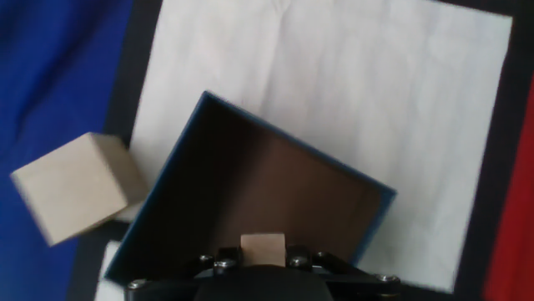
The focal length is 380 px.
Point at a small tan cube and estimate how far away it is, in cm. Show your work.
Position in the image: (82, 182)
Opposite edges: (61, 147), (100, 223)
Size in the image = √((100 − 61)² + (223 − 147)²) = 85 px
Real size ≈ 6.0 cm
Depth = focal length × real size / size in the image = 380 × 6.0 / 85 = 26.8 cm
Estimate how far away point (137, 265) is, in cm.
29.5
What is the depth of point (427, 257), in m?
0.33
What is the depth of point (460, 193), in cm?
32.6
